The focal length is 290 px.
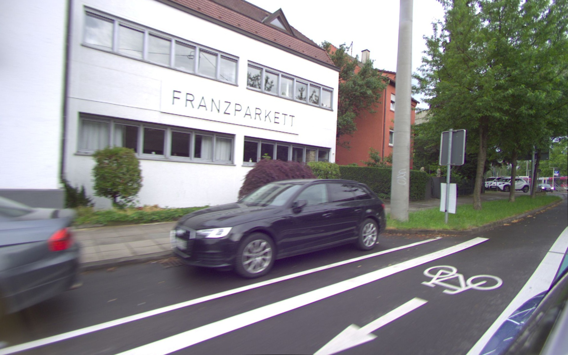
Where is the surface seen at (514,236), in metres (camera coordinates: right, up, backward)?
(6.00, -1.55, -7.53)

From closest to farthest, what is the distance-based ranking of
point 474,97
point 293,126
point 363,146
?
1. point 474,97
2. point 293,126
3. point 363,146

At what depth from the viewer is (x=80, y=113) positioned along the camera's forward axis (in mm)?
11081

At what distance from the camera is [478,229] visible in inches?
319

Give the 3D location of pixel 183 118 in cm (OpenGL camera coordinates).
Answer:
(-439, 245, -1340)

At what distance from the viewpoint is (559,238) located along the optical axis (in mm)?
7141

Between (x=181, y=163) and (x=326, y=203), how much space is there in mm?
9694

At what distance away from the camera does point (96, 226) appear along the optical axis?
708 cm

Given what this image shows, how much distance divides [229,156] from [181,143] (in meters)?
5.69

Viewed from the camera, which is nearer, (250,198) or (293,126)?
(250,198)

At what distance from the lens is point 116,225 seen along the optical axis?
731cm

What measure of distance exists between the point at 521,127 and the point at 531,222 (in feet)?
13.8

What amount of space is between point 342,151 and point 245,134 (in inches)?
479

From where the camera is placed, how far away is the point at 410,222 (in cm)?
847

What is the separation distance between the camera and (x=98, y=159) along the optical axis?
11310 mm

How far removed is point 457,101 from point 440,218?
4.12 meters

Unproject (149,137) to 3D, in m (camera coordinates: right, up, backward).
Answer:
(-8.13, 2.21, -18.23)

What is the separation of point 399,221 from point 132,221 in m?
7.34

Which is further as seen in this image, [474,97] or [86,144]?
[86,144]

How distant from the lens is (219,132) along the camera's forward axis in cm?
1461

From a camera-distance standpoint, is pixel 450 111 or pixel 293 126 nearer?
pixel 450 111

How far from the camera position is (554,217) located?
36.7 ft

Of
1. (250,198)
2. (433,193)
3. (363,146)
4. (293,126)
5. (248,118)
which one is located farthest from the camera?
(363,146)
